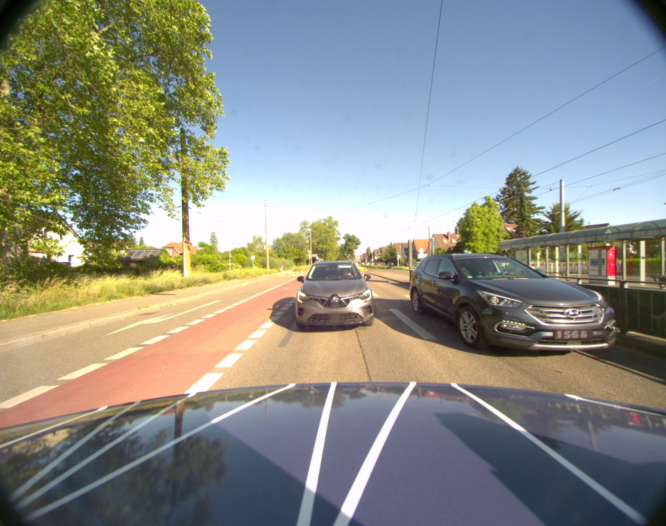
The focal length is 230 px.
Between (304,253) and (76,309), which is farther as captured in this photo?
(304,253)

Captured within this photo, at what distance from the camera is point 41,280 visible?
31.3 ft

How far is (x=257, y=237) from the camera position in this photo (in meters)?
76.3

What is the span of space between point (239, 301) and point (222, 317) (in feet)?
10.5

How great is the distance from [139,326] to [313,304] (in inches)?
222

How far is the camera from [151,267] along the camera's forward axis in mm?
29010

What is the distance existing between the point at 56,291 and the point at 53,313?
3.82 feet

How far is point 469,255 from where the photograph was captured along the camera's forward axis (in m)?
41.1

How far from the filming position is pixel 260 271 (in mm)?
28675

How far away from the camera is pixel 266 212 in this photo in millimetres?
33153

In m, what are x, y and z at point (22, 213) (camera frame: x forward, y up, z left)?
(8.28, 1.86, 11.02)

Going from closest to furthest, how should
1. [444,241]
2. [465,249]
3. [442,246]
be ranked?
[465,249] < [442,246] < [444,241]

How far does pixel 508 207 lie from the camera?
70.1 m

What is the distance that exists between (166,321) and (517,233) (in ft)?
165

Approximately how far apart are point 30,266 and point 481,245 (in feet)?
158

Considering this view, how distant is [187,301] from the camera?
10.6 meters

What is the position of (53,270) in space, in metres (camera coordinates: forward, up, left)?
(10.18, -0.19, 12.22)

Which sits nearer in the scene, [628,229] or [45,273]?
[45,273]

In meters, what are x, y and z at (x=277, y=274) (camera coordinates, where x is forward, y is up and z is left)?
(31.21, -1.18, 7.63)

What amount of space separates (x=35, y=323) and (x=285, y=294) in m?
8.30

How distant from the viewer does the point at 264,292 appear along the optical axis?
13570 mm

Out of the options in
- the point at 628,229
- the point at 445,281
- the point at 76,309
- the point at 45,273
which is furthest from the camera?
the point at 628,229

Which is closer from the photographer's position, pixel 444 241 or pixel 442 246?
pixel 442 246
